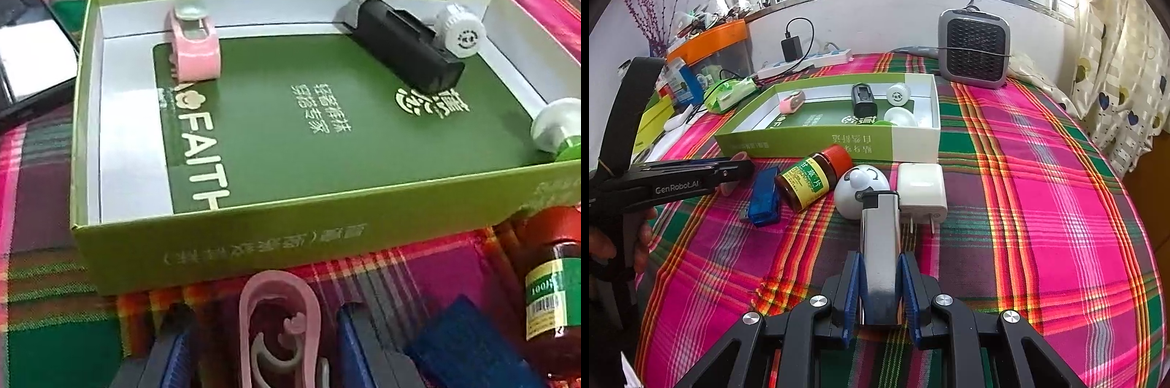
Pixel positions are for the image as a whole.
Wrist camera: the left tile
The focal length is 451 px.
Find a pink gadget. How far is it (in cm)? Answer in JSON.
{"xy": [194, 45], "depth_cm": 17.6}
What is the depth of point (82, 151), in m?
0.126
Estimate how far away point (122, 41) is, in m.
0.209
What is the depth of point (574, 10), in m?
0.343
